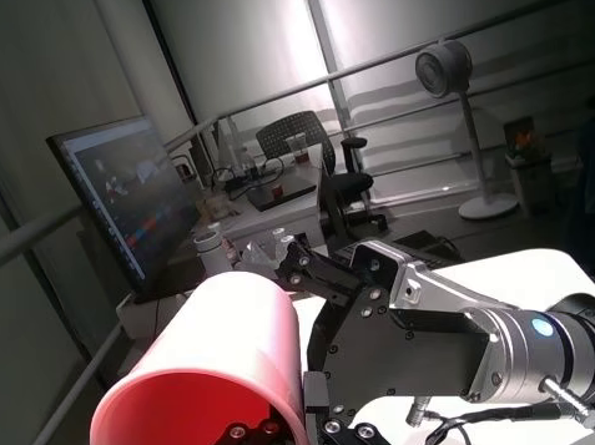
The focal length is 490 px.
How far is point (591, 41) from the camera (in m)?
2.848
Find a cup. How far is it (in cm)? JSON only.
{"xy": [221, 367], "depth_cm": 13.0}
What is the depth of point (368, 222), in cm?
347.3
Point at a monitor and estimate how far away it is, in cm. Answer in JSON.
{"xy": [121, 173], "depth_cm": 119.1}
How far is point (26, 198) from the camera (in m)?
1.445
